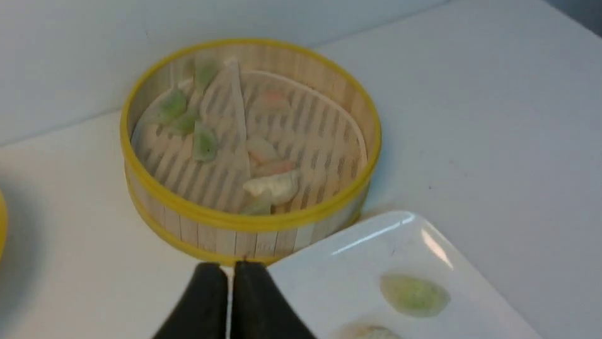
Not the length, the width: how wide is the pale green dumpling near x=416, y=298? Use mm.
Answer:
36 mm
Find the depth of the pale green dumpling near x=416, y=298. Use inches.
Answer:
20.2 in
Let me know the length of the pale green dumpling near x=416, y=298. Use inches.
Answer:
2.3 in
